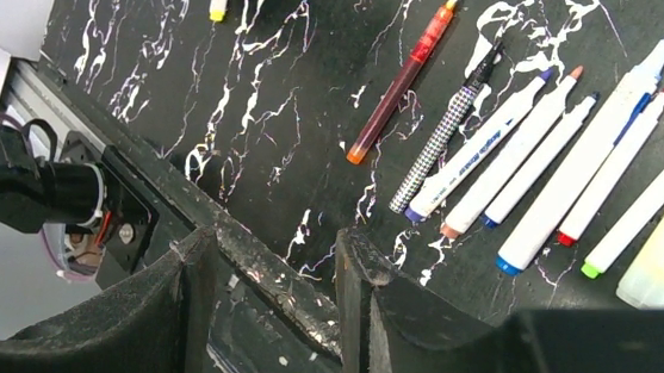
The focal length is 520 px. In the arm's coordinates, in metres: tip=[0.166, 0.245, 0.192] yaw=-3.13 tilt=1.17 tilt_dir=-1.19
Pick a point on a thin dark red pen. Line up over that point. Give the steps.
Thin dark red pen: pixel (442, 17)
Where the gripper would land: (496, 246)
Offset right in the picture ≈ -0.018 m
Offset up in the picture ≈ 0.135 m
Picture right, in the arm's axes = (cos(yaw), sin(yaw)) = (cos(-3.13), sin(-3.13)) = (-1.000, -0.012)
Picture up, in the arm's axes = (-sin(yaw), cos(yaw)) = (0.012, -1.000)
Move = offset right × picture right + offset up × picture up = -0.018 × (-1.000, -0.012) + 0.135 × (0.012, -1.000) = (0.020, -0.135) m
New position = tip + move = (0.166, 0.245) + (0.020, -0.135) = (0.186, 0.110) m
Distance to move = √(0.020² + (-0.135)²) = 0.136 m
Lined up before the move (within 0.02 m)? 0.136 ≥ 0.02, so no
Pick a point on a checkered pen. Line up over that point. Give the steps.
Checkered pen: pixel (459, 105)
Where the gripper would land: (496, 246)
Offset right in the picture ≈ -0.012 m
Offset up in the picture ≈ 0.080 m
Picture right, in the arm's axes = (cos(yaw), sin(yaw)) = (cos(-3.13), sin(-3.13)) = (-1.000, -0.012)
Picture up, in the arm's axes = (-sin(yaw), cos(yaw)) = (0.012, -1.000)
Move = offset right × picture right + offset up × picture up = -0.012 × (-1.000, -0.012) + 0.080 × (0.012, -1.000) = (0.013, -0.080) m
New position = tip + move = (0.166, 0.245) + (0.013, -0.080) = (0.179, 0.165) m
Distance to move = √(0.013² + (-0.080)²) = 0.081 m
Lined up before the move (within 0.02 m)? 0.081 ≥ 0.02, so no
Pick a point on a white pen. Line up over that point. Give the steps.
White pen: pixel (547, 111)
Where the gripper would land: (496, 246)
Offset right in the picture ≈ 0.034 m
Offset up in the picture ≈ 0.069 m
Picture right, in the arm's axes = (cos(yaw), sin(yaw)) = (cos(-3.13), sin(-3.13)) = (-1.000, -0.012)
Picture up, in the arm's axes = (-sin(yaw), cos(yaw)) = (0.012, -1.000)
Move = offset right × picture right + offset up × picture up = 0.034 × (-1.000, -0.012) + 0.069 × (0.012, -1.000) = (-0.033, -0.069) m
New position = tip + move = (0.166, 0.245) + (-0.033, -0.069) = (0.133, 0.176) m
Distance to move = √((-0.033)² + (-0.069)²) = 0.076 m
Lined up before the move (within 0.02 m)? 0.076 ≥ 0.02, so no
